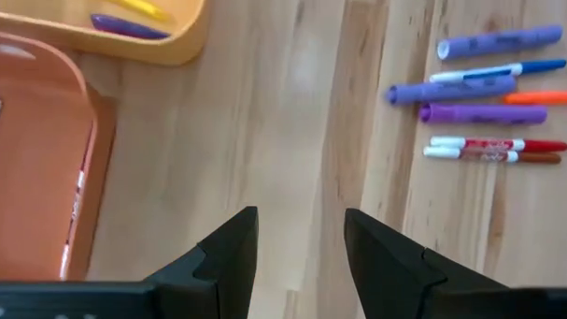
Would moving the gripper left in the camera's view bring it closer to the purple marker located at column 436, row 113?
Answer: No.
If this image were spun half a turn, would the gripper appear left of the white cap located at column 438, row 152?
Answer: No.
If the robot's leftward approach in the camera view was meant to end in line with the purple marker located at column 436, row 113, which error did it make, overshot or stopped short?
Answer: Overshot.
